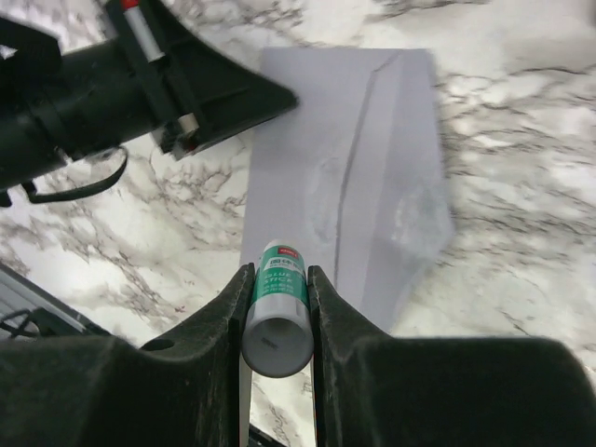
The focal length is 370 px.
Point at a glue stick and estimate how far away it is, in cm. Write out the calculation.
Position in the image: (278, 306)
Edge pixels: (249, 310), (308, 310)
Span in the image = 308 - 249 = 59 px
Real span ≈ 1.7 cm
Distance from the camera = focal length · real span / span in the image = 370 · 1.7 / 59 = 10.7 cm
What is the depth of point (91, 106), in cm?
20.0
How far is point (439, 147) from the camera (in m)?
0.241
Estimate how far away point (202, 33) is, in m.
0.307
